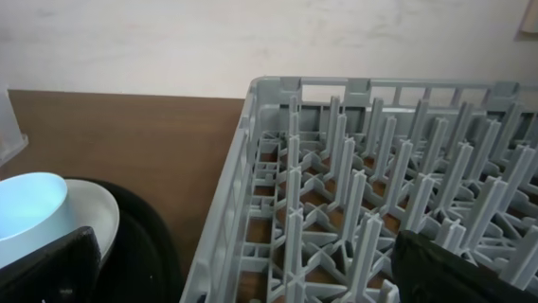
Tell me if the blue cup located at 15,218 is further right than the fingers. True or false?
false
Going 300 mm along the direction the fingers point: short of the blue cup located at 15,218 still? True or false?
false
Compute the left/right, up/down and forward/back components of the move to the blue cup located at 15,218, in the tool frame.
left 202 mm, then down 110 mm, then forward 139 mm
